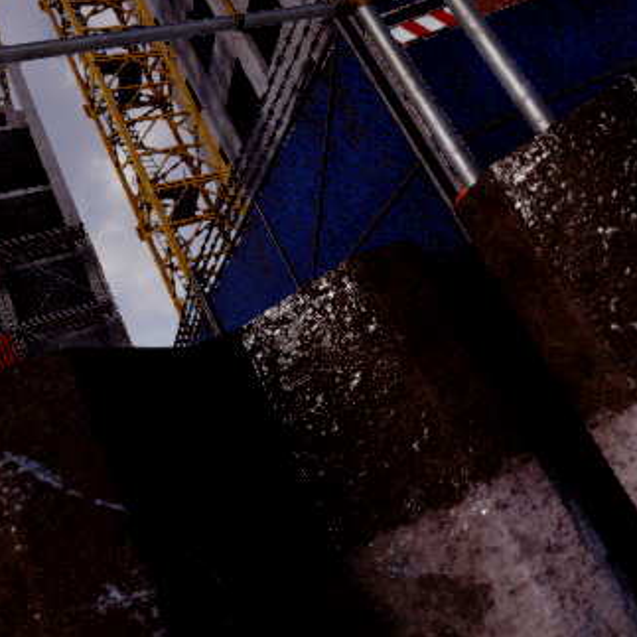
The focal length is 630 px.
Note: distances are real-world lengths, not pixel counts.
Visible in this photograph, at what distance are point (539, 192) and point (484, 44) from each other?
692mm

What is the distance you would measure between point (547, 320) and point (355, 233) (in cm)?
375

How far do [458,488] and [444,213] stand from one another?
306 centimetres

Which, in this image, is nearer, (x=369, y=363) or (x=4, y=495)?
(x=4, y=495)

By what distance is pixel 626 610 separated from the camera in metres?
0.82

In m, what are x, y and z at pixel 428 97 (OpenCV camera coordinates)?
(0.28, -0.55, 1.51)

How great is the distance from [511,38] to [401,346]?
3.72 metres

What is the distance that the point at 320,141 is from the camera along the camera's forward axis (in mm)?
4586

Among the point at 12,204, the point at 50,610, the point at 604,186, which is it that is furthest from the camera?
the point at 12,204

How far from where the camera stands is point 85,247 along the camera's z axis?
99.9 ft

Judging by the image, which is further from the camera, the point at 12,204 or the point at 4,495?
the point at 12,204

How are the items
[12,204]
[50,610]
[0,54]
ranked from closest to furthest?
[50,610], [0,54], [12,204]

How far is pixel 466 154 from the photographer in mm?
1463

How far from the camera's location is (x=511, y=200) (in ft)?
2.71

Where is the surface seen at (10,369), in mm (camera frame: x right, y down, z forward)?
(-336, 53, 727)

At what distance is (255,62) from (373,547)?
927 inches

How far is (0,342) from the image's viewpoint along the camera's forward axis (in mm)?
26231

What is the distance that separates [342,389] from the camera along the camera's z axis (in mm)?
905

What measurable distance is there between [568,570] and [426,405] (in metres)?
0.27

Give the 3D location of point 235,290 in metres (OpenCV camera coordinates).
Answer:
(-0.82, -0.31, 6.56)

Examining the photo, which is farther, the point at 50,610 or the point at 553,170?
the point at 553,170

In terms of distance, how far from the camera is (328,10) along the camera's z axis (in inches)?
61.9

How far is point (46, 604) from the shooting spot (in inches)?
25.6
